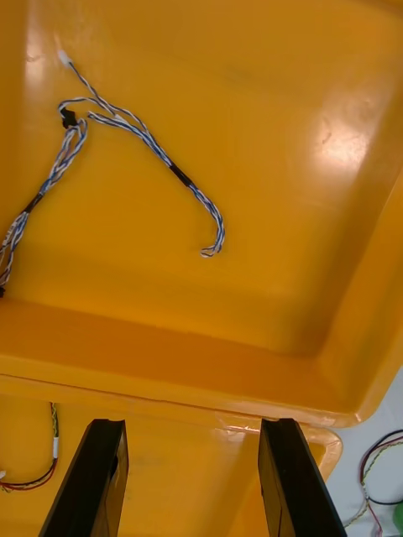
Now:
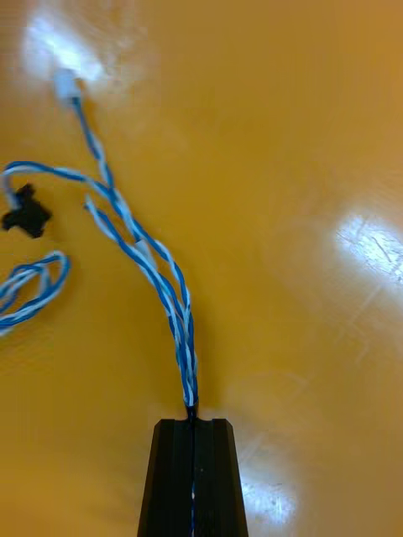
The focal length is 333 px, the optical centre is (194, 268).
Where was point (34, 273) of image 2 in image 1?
[75, 131]
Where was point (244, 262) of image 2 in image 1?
[161, 100]
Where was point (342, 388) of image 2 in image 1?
[229, 150]
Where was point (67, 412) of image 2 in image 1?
[108, 202]
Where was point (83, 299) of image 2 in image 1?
[98, 140]
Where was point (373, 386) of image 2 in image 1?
[243, 144]
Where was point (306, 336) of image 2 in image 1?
[202, 128]
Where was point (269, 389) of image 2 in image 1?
[195, 161]
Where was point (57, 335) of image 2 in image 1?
[92, 162]
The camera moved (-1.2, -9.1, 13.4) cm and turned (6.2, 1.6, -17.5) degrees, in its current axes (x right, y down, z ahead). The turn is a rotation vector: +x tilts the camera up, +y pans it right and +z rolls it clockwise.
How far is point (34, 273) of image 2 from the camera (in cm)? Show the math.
Same point in image 1: (75, 131)
Lens distortion: small
With the camera's turn undone = (75, 131) rotated by (-6.2, -1.6, 17.5) degrees = (110, 141)
Parallax in y = 141 - 273 = -132 px
Pixels from centre = 141 - 268 = -127 px
Depth = (focal length × move down - pixels from centre × move ahead) / parallax = (333 × (-9.1) - (-127) × 13.4) / (-132) = (-3030.3 - (-1701.8)) / (-132) = -1328.5 / (-132) = 10.1 cm
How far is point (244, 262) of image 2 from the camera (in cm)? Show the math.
Same point in image 1: (161, 100)
Lens distortion: small
With the camera's turn undone = (161, 100) rotated by (-6.2, -1.6, 17.5) degrees = (198, 139)
Parallax in y = 139 - 262 = -123 px
Pixels from centre = 139 - 268 = -129 px
Depth = (focal length × move down - pixels from centre × move ahead) / parallax = (333 × (-9.1) - (-129) × 13.4) / (-123) = (-3030.3 - (-1728.6)) / (-123) = -1301.7 / (-123) = 10.6 cm
